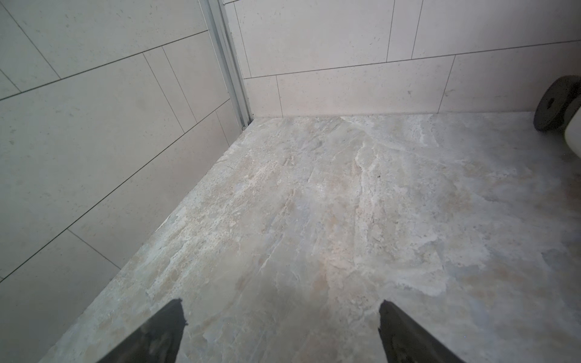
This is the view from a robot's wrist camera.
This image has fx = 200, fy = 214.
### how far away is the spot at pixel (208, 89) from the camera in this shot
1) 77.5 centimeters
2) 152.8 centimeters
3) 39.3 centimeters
3) 39.3 centimeters

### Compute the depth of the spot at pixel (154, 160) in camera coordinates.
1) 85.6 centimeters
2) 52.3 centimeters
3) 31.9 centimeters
3) 31.9 centimeters

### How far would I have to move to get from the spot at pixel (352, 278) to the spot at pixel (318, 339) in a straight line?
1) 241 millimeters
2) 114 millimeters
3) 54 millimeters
3) 54 millimeters

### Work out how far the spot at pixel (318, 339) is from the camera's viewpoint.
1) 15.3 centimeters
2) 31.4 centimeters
1) 15.3 centimeters

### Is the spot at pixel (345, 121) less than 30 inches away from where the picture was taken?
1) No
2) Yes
2) Yes

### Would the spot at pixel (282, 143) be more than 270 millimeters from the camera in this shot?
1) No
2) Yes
2) Yes

